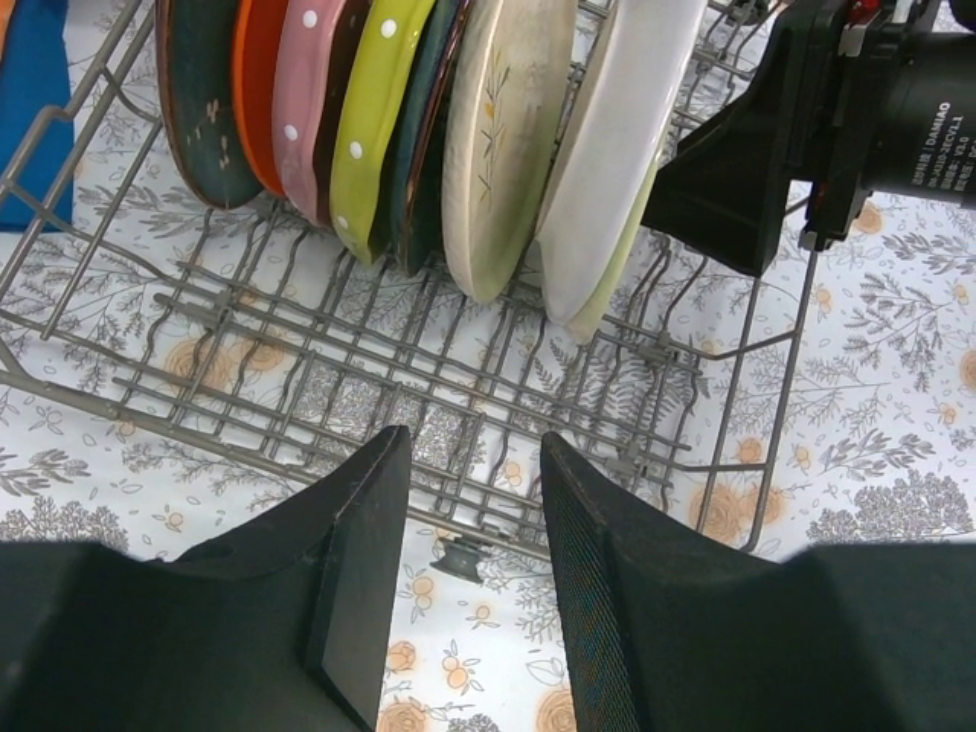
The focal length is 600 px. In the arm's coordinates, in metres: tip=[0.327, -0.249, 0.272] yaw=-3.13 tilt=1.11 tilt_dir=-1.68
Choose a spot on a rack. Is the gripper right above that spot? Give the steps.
Rack: at (371, 349)
Spot straight below the gripper: (381, 480)
Error right in the image ≈ -0.010 m
Error up in the image ≈ 0.085 m
Image right, in the arm's axes = (cos(yaw), sin(yaw)) = (cos(-3.13), sin(-3.13)) = (-1.000, -0.012)
Image up, in the arm's axes = (-sin(yaw), cos(yaw)) = (0.012, -1.000)
Move = error right * image right + error up * image up = -0.010 * (-1.000, -0.012) + 0.085 * (0.012, -1.000) = (0.011, -0.085) m
Goal = tip + move = (0.327, -0.249) + (0.011, -0.085) = (0.338, -0.334) m
Distance to move = sqrt(0.011^2 + (-0.085)^2) = 0.086 m
Lined up (within 0.02 m)? 0.086 >= 0.02, so no
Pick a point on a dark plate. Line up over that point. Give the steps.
Dark plate: at (194, 31)
Spot straight below the gripper: (381, 480)
Error right in the image ≈ -0.100 m
Error up in the image ≈ 0.176 m
Image right, in the arm's axes = (cos(yaw), sin(yaw)) = (cos(-3.13), sin(-3.13)) = (-1.000, -0.012)
Image up, in the arm's axes = (-sin(yaw), cos(yaw)) = (0.012, -1.000)
Move = error right * image right + error up * image up = -0.100 * (-1.000, -0.012) + 0.176 * (0.012, -1.000) = (0.102, -0.175) m
Goal = tip + move = (0.327, -0.249) + (0.102, -0.175) = (0.429, -0.424) m
Distance to move = sqrt(0.102^2 + (-0.175)^2) = 0.203 m
Lined up already (within 0.02 m)? 0.203 >= 0.02, so no
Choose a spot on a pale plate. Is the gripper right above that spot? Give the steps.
Pale plate: at (516, 46)
Spot straight below the gripper: (381, 480)
Error right in the image ≈ 0.044 m
Error up in the image ≈ 0.205 m
Image right, in the arm's axes = (cos(yaw), sin(yaw)) = (cos(-3.13), sin(-3.13)) = (-1.000, -0.012)
Image up, in the arm's axes = (-sin(yaw), cos(yaw)) = (0.012, -1.000)
Move = error right * image right + error up * image up = 0.044 * (-1.000, -0.012) + 0.205 * (0.012, -1.000) = (-0.042, -0.206) m
Goal = tip + move = (0.327, -0.249) + (-0.042, -0.206) = (0.285, -0.455) m
Distance to move = sqrt((-0.042)^2 + (-0.206)^2) = 0.210 m
Lined up (within 0.02 m)? 0.210 >= 0.02, so no
